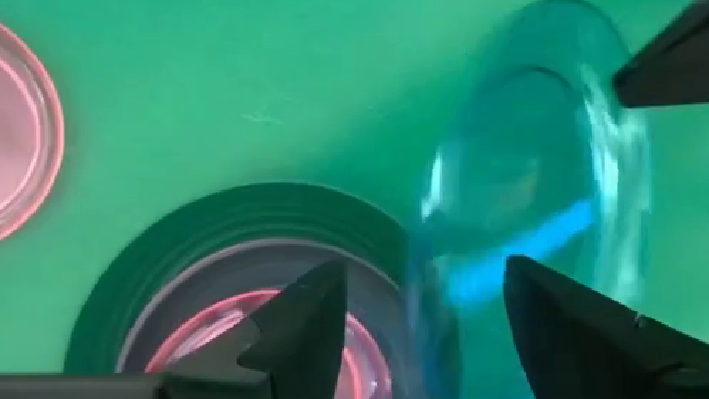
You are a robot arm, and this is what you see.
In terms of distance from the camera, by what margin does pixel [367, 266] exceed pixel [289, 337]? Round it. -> 23 centimeters
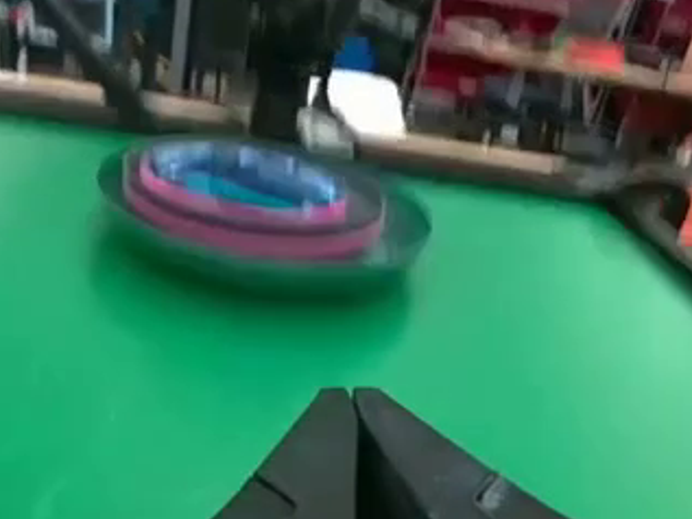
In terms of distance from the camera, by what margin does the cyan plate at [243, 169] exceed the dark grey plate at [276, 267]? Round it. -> 12 centimeters
